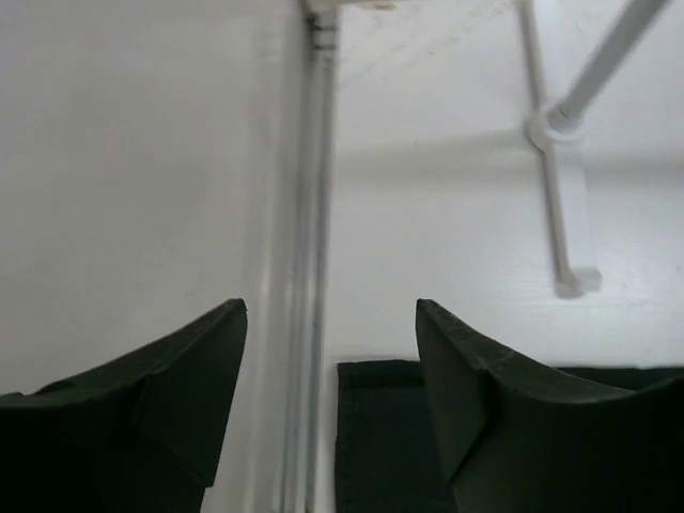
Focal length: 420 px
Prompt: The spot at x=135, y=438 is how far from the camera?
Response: 7.4 cm

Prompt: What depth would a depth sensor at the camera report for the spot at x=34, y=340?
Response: 51.2 cm

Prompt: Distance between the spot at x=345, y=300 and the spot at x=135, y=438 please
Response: 39.7 cm

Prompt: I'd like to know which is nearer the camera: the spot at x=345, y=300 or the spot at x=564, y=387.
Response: the spot at x=564, y=387

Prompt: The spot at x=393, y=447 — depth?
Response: 42.7 cm

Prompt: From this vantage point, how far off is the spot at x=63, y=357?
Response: 50.2 cm

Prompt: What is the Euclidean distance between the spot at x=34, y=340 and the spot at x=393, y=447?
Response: 45.3 cm

